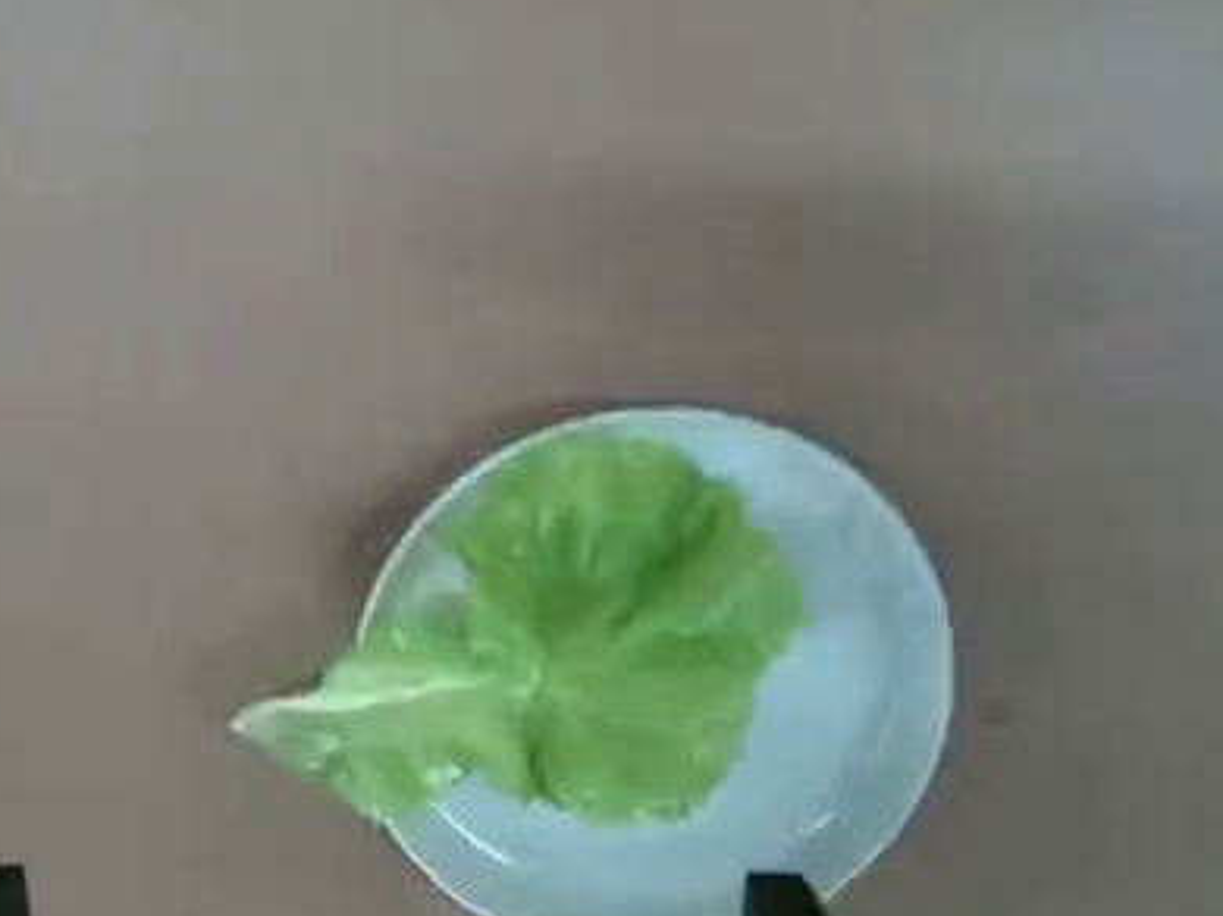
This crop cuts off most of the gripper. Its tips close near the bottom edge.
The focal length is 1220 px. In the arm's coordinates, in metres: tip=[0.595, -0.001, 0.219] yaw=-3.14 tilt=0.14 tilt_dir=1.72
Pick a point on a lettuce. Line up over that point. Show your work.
Lettuce: pixel (591, 635)
Going straight down, the gripper lands at: (426, 478)
Gap right in the image ≈ 0.048 m
Gap up in the image ≈ -0.045 m
Image right, in the arm's axes = (cos(yaw), sin(yaw)) = (cos(-3.14), sin(-3.14)) = (-1.000, -0.002)
Image up, in the arm's axes = (-sin(yaw), cos(yaw)) = (0.002, -1.000)
Move = gap right × image right + gap up × image up = 0.048 × (-1.000, -0.002) + (-0.045) × (0.002, -1.000) = (-0.048, 0.045) m
Goal = tip + move = (0.595, -0.001) + (-0.048, 0.045) = (0.547, 0.044) m
Distance to move = √((-0.048)² + 0.045²) = 0.066 m
Lined up to begin with (within 0.02 m)? 0.066 ≥ 0.02, so no
